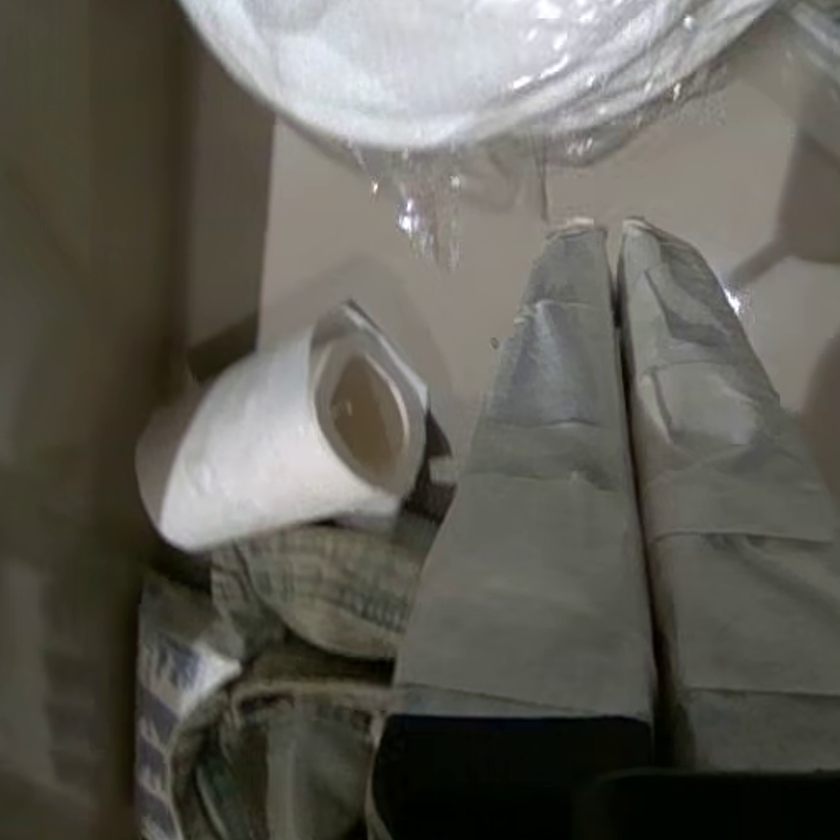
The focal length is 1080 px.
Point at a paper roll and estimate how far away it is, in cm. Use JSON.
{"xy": [295, 453], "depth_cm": 36.9}
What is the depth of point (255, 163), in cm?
37.9
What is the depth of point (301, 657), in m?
0.424
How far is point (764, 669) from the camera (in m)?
0.073
